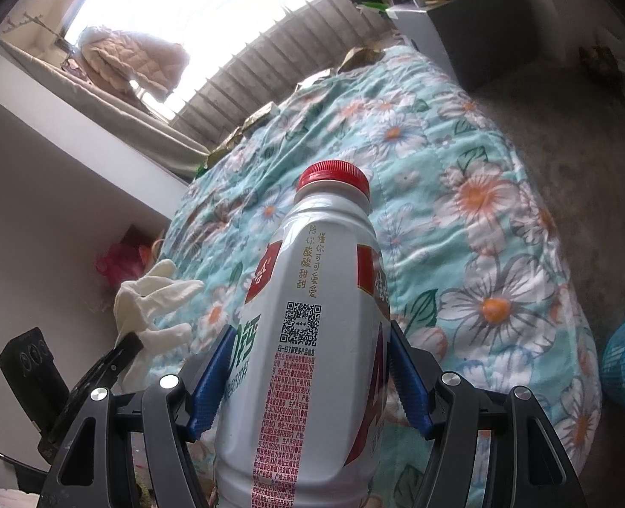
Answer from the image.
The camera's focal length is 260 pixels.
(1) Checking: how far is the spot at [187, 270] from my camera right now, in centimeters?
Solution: 35.3 centimeters
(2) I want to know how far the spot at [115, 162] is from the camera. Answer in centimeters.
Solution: 93.1 centimeters
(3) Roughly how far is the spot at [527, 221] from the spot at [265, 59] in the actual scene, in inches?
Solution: 90.2 inches
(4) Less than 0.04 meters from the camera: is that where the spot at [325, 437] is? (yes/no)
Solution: no
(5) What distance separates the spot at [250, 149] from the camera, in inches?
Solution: 16.1 inches
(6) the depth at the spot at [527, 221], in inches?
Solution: 4.7 inches
